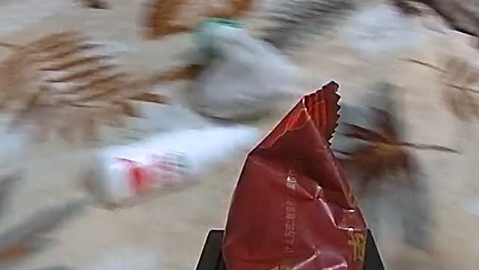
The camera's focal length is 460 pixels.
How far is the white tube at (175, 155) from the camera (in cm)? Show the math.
True span ≈ 2.8 cm
Opposite edges: (169, 132), (183, 181)
Apparent span = √((183 − 169)² + (181 − 132)²) = 51 px
Depth = focal length × true span / apparent span = 460 × 2.8 / 51 = 25.3 cm
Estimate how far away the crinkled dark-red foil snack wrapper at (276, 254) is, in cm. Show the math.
True span ≈ 3.0 cm
Opposite edges: (221, 249), (362, 263)
Apparent span = √((362 − 221)² + (263 − 249)²) = 142 px
Depth = focal length × true span / apparent span = 460 × 3.0 / 142 = 9.7 cm
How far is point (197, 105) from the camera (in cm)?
31.3
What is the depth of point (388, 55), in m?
0.417
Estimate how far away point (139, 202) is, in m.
0.235
